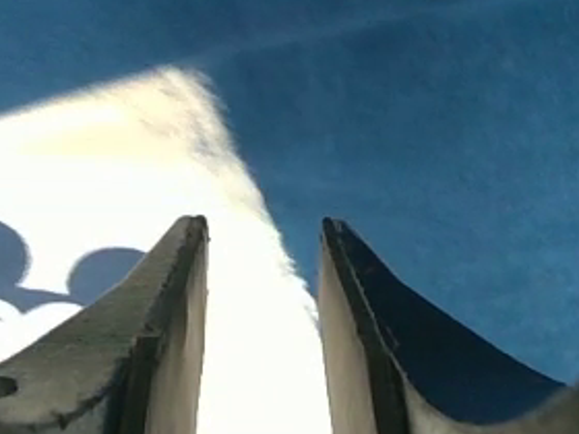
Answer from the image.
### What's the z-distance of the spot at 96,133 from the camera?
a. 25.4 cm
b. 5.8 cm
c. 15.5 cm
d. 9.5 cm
c

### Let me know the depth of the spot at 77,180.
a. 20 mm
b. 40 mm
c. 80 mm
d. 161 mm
d

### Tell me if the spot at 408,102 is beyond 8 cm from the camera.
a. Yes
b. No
a

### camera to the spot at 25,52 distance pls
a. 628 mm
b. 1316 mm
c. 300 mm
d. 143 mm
d

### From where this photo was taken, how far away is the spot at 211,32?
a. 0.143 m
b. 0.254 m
a

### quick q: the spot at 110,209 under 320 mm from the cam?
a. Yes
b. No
a

